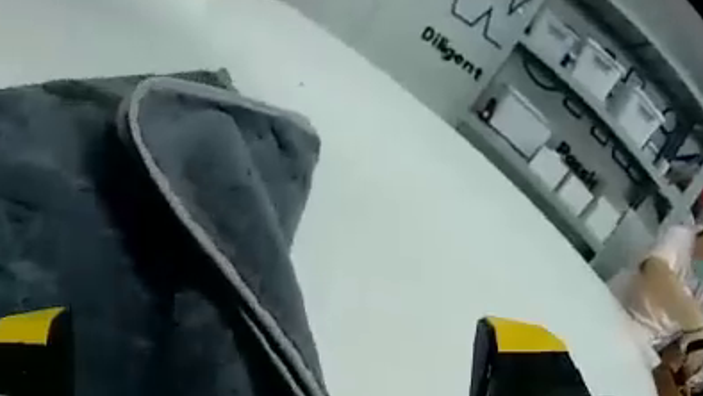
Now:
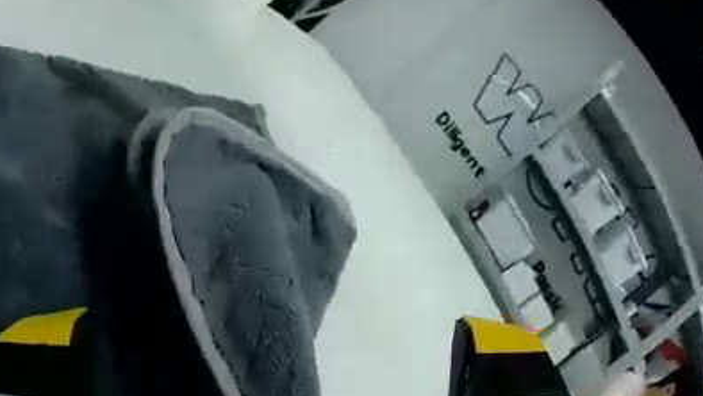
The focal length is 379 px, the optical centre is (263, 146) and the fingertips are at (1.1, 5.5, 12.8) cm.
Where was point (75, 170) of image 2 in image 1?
[85, 151]
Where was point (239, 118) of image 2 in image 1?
[199, 80]
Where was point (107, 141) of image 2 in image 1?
[102, 126]
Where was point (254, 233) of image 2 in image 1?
[225, 158]
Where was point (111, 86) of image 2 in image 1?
[94, 88]
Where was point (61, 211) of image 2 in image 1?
[82, 178]
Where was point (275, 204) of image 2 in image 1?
[237, 132]
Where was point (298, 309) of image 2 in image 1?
[269, 206]
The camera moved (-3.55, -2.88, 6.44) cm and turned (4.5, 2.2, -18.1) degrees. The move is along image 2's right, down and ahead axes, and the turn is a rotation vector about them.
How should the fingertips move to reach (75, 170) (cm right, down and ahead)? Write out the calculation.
Match in image 1: (85, 151)
Lens distortion: too large to triangulate
Depth ≈ 16.2 cm
Right of the camera ≈ -8.8 cm
Down from the camera ≈ 1.1 cm
From the fingertips = (right, down, depth) - fingertips = (-8.8, 1.1, 16.2) - (1.1, 5.5, 12.8) = (-9.9, -4.4, 3.4) cm
Would the fingertips close on that exact spot? no
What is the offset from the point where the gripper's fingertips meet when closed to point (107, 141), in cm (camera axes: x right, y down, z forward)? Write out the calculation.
Match in image 1: (102, 126)
Lens distortion: too large to triangulate
Depth ≈ 19.1 cm
Right of the camera ≈ -8.3 cm
Down from the camera ≈ -0.3 cm
From the fingertips = (right, down, depth) - fingertips = (-8.3, -0.3, 19.1) - (1.1, 5.5, 12.8) = (-9.4, -5.8, 6.3) cm
Would the fingertips close on that exact spot? no
